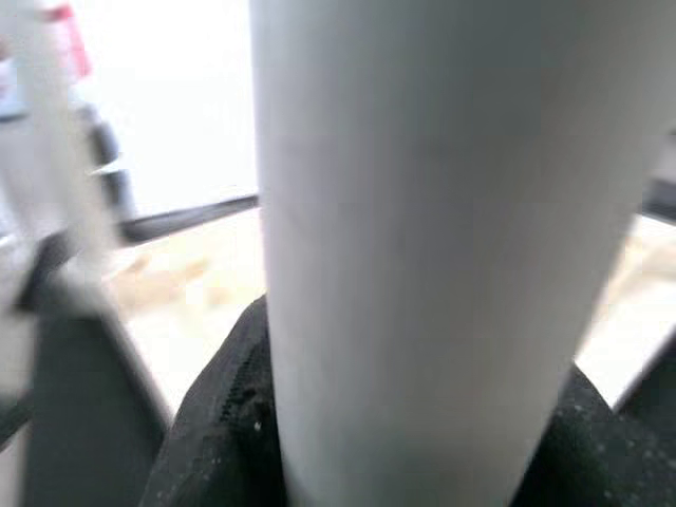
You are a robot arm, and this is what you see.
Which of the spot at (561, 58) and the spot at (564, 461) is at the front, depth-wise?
the spot at (561, 58)
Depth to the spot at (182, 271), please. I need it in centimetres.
roughly 36 cm
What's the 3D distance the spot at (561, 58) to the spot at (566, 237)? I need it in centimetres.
roughly 2 cm
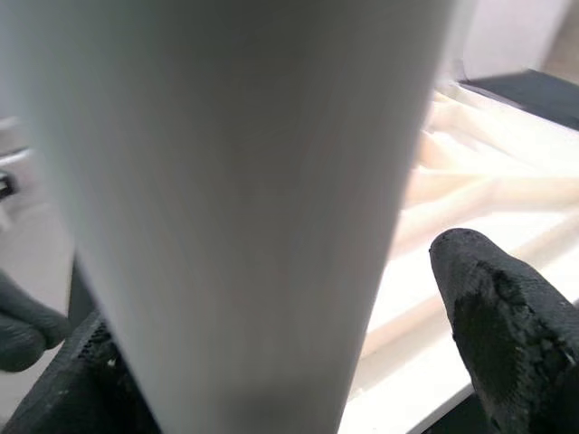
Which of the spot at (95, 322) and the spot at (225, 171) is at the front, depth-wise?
the spot at (225, 171)
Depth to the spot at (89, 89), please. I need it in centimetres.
roughly 4 cm
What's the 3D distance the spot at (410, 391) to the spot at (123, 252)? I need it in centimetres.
roughly 21 cm
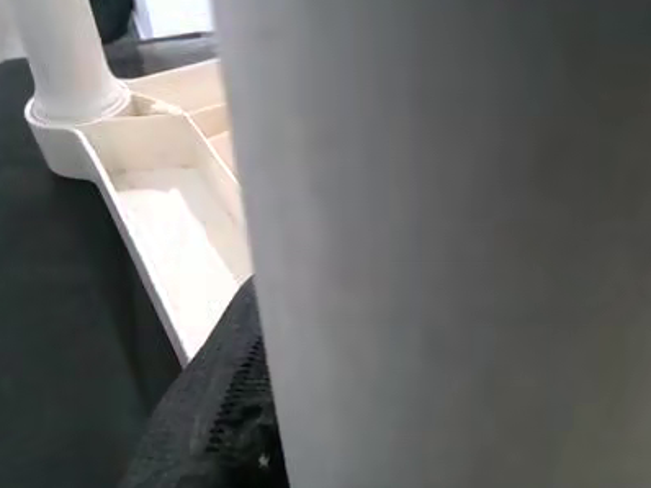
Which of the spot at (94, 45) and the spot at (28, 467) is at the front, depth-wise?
the spot at (28, 467)
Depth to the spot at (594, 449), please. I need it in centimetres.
roughly 6 cm
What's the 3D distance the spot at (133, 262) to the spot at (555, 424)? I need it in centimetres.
roughly 29 cm
